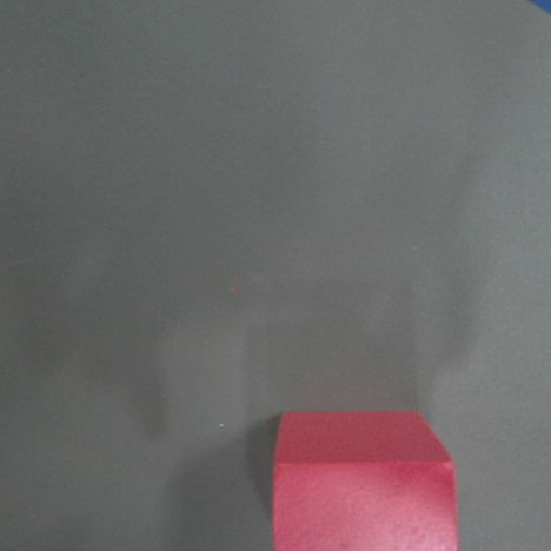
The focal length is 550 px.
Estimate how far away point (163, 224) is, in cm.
19.6
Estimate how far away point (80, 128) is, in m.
0.195
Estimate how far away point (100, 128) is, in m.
0.195
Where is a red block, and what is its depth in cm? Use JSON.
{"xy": [363, 480], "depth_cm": 15.8}
